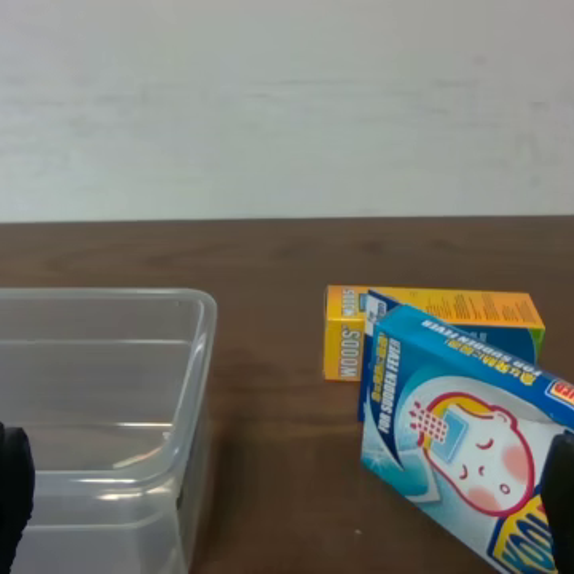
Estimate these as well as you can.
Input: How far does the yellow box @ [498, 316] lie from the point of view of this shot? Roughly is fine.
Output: 0.34 m
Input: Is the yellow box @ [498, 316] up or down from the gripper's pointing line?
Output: Down
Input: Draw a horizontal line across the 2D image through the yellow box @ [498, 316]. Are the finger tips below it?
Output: Yes
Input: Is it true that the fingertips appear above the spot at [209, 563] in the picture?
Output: Yes
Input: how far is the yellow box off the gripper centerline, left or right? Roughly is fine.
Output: Right 0.14 m
